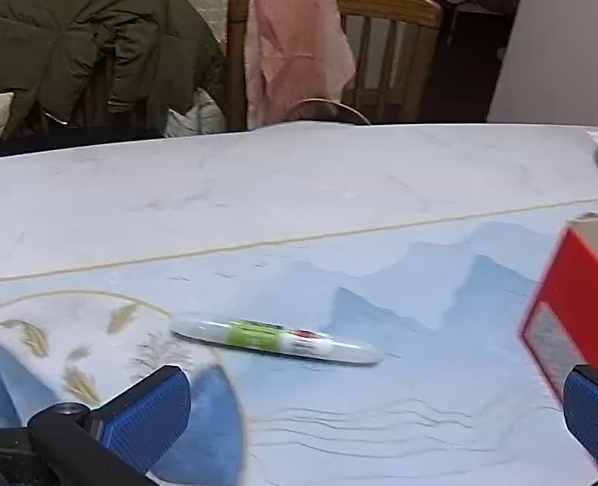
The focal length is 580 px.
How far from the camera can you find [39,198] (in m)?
0.512

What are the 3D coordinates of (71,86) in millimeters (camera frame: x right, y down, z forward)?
(-498, -331, 1160)

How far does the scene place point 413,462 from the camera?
0.340 m

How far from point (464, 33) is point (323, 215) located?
129.26 inches

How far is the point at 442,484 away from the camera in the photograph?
12.87 inches

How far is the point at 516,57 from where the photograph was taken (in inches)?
47.02

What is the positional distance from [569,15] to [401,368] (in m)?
0.943

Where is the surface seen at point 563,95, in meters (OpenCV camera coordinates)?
(0.532, -0.303, 1.071)

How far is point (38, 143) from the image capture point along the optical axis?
1199 millimetres

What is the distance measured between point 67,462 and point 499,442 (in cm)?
33.2

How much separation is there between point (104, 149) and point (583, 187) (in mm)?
539

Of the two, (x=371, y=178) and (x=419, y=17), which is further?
(x=419, y=17)

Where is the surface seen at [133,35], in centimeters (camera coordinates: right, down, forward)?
(-34.9, -41.9, 110.8)

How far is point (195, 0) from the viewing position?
1.780 meters

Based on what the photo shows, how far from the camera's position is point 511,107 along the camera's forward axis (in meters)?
1.240

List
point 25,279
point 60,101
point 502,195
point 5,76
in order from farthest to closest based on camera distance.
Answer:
point 60,101
point 5,76
point 502,195
point 25,279

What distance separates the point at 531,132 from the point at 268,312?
468mm

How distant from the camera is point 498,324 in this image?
1.439ft

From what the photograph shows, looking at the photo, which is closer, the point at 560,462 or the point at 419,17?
the point at 560,462

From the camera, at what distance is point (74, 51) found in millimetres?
1118

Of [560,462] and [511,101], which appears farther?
[511,101]

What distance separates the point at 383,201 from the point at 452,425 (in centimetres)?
25.2

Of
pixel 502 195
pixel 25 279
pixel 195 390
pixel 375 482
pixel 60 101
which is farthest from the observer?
pixel 60 101
